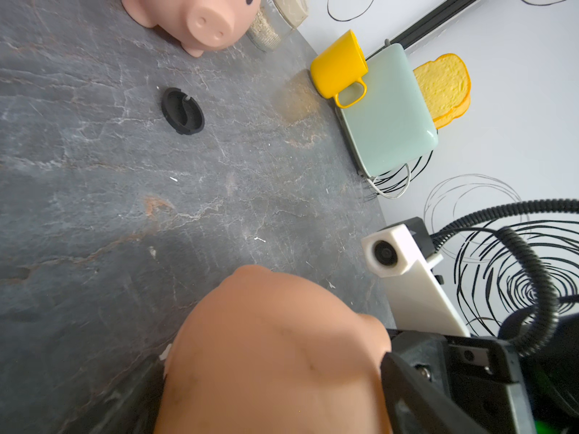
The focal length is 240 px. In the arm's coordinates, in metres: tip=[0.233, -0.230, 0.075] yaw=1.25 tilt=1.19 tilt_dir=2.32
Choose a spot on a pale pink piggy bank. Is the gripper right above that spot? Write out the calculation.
Pale pink piggy bank: pixel (208, 24)
Going straight down, the gripper lands at: (270, 356)
Gap right in the image: about -0.039 m
Gap up in the image: about 0.199 m
Image right, in the arm's axes = (cos(yaw), sin(yaw)) = (cos(1.25), sin(1.25)) = (0.315, 0.949)
Image up, in the arm's axes = (-sin(yaw), cos(yaw)) = (-0.949, 0.315)
Move = gap right * image right + gap up * image up = -0.039 * (0.315, 0.949) + 0.199 * (-0.949, 0.315) = (-0.201, 0.026) m
Goal = tip + move = (0.233, -0.230) + (-0.201, 0.026) = (0.032, -0.204) m
Length of the move = sqrt((-0.201)^2 + 0.026^2) = 0.203 m
Lined up (within 0.02 m)? 0.203 >= 0.02, so no
